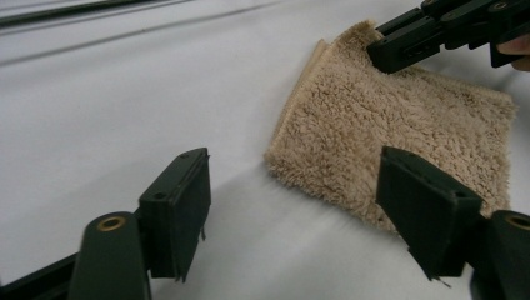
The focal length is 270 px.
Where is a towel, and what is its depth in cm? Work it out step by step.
Location: (400, 131)
Edge pixels: (296, 87), (508, 186)
Span in pixels = √((508 - 296)² + (186 - 87)²) = 234 px
True span ≈ 13.2 cm
Depth = focal length · true span / span in pixels = 270 · 13.2 / 234 = 15.2 cm
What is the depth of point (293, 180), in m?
0.136
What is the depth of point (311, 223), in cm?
13.1
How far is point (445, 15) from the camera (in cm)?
16.8
